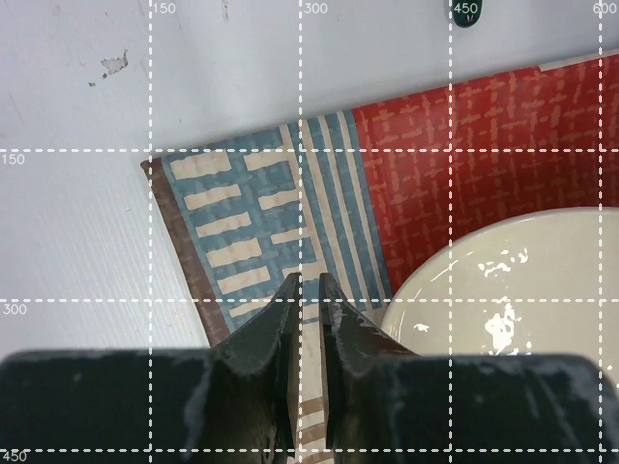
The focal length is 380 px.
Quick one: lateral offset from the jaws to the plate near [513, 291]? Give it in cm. 12.6 centimetres right.
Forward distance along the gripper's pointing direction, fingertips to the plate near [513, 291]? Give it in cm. 3.9 centimetres.
